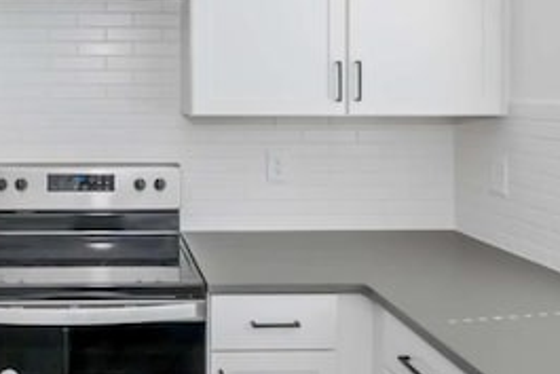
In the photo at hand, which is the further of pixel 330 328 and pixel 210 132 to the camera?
pixel 210 132

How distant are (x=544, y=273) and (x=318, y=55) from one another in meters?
0.88

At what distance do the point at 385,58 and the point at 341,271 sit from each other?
0.70m

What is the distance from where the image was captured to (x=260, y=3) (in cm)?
239

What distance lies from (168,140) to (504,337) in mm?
1361

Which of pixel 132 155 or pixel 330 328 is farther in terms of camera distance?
pixel 132 155

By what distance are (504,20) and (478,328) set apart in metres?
1.16

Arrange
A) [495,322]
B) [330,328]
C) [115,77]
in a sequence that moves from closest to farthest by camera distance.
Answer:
[495,322], [330,328], [115,77]

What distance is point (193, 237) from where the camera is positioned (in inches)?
107

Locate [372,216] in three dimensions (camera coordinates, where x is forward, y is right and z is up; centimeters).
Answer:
(294, 32, -10)

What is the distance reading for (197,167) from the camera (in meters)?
2.77

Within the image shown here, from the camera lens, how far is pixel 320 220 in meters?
2.89

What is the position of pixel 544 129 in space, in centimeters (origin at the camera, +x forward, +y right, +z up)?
(242, 75, 18)

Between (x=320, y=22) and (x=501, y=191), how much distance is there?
2.63 feet

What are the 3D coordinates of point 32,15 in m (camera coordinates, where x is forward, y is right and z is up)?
(2.55, -0.86, 0.60)

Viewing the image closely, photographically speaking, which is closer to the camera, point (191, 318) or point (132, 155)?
point (191, 318)

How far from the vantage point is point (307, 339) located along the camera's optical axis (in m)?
2.20

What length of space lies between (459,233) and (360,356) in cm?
88

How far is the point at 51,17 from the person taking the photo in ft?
8.40

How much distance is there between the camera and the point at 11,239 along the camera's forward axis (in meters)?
2.45

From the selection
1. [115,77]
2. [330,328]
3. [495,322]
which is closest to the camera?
[495,322]

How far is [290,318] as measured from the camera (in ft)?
7.17

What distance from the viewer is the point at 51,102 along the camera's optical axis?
2.61 m
